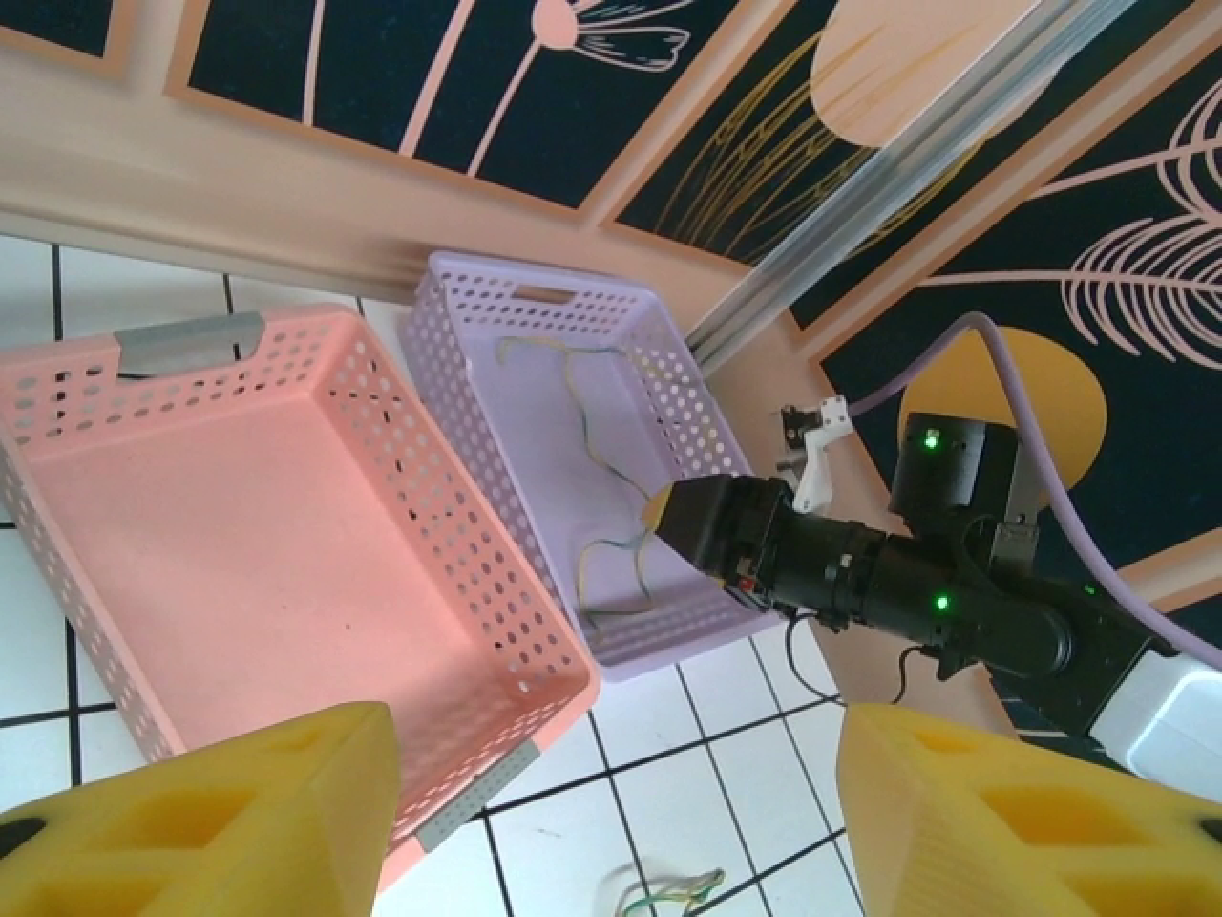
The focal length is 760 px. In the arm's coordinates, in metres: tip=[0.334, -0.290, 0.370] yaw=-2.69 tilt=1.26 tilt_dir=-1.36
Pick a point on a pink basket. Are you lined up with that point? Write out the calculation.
Pink basket: pixel (466, 535)
Spot straight below the gripper: below the image
Gap right in the image ≈ 0.102 m
Gap up in the image ≈ 0.240 m
Image right, in the arm's axes = (cos(yaw), sin(yaw)) = (cos(-2.69), sin(-2.69)) = (-0.900, -0.436)
Image up, in the arm's axes = (-sin(yaw), cos(yaw)) = (0.436, -0.900)
Move = gap right × image right + gap up × image up = 0.102 × (-0.900, -0.436) + 0.240 × (0.436, -0.900) = (0.013, -0.260) m
Goal = tip + move = (0.334, -0.290) + (0.013, -0.260) = (0.347, -0.550) m
Length of the move = √(0.013² + (-0.260)²) = 0.260 m
Lined up (within 0.02 m)? 0.260 ≥ 0.02, so no
